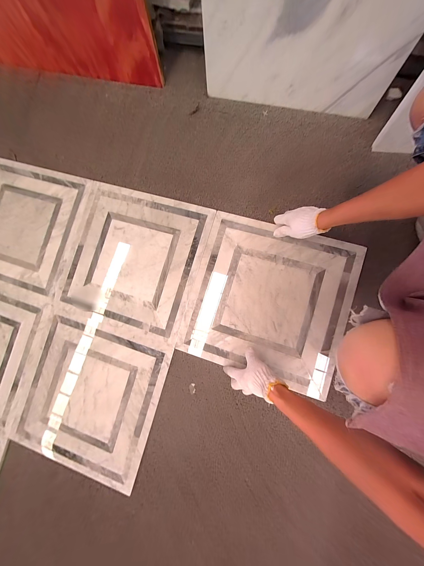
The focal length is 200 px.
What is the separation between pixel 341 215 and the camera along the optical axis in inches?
14.68

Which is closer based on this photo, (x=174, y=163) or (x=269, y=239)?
(x=269, y=239)

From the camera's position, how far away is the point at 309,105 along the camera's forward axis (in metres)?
0.53

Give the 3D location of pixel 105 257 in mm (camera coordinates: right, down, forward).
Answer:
(-318, -75, 587)

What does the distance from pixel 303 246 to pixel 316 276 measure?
8.5 cm

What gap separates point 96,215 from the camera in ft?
1.96

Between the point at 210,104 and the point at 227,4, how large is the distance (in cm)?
17.8

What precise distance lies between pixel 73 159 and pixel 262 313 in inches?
29.72

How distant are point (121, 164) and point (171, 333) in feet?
1.77

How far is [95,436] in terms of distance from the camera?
1.782ft

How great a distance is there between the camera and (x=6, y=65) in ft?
2.33

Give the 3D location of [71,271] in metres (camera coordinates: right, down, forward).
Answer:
(-0.427, -0.035, 0.597)

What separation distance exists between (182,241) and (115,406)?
490mm

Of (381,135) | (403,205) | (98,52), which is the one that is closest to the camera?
(403,205)

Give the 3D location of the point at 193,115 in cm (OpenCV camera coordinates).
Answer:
(-5.7, -50.5, 59.1)

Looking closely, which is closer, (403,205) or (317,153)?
(403,205)

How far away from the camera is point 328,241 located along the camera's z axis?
19.98 inches

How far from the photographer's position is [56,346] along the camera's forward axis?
57.4 centimetres

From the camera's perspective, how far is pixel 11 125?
66.3cm

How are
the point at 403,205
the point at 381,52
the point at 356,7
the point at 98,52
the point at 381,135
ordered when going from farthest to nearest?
1. the point at 98,52
2. the point at 381,135
3. the point at 381,52
4. the point at 356,7
5. the point at 403,205

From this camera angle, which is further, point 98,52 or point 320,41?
point 98,52

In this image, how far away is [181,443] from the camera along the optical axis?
523 mm

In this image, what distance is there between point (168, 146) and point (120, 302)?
0.49 meters
